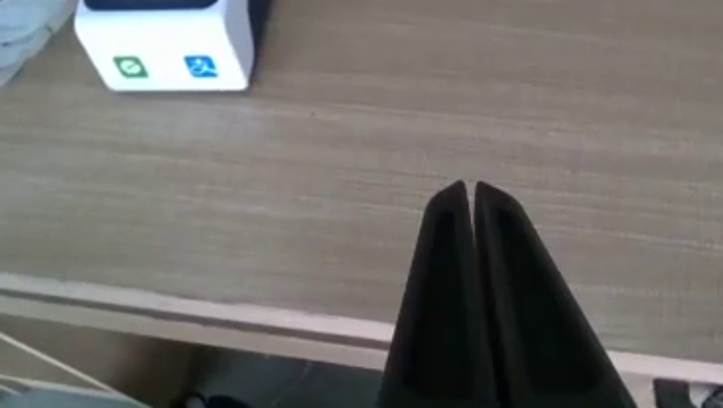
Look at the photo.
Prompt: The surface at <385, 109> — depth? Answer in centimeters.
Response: 40.0 cm.

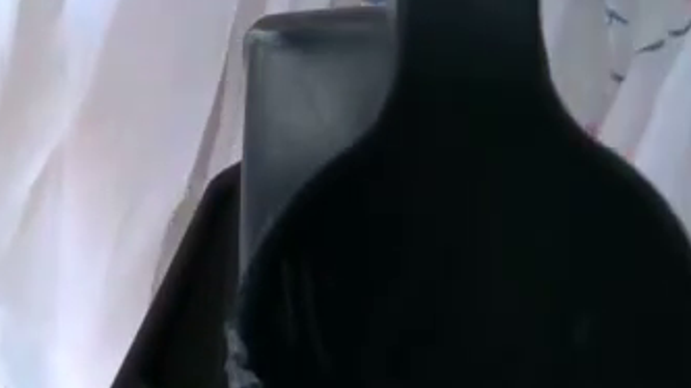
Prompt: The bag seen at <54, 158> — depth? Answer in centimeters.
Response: 25.0 cm.

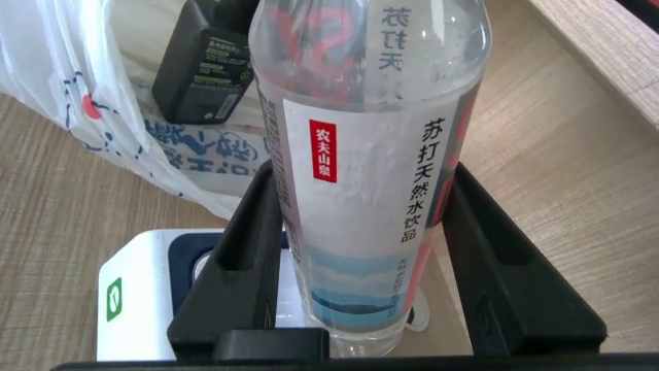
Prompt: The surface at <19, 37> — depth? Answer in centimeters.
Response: 18.9 cm.

